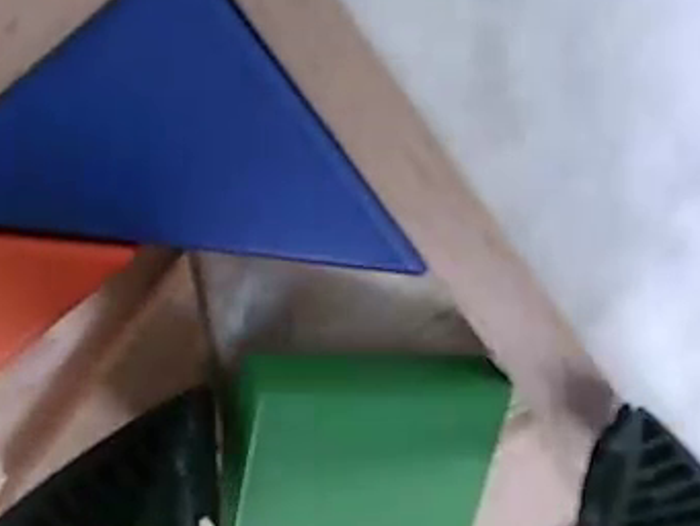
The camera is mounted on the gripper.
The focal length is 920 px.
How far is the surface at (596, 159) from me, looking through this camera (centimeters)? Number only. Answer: 12.2
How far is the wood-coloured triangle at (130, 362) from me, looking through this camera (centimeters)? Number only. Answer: 12.5
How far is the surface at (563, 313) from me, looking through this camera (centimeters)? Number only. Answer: 13.0
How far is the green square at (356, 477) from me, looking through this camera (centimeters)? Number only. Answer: 12.4
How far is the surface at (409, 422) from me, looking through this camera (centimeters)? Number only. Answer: 12.3
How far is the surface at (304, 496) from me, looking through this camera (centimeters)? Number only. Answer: 12.3
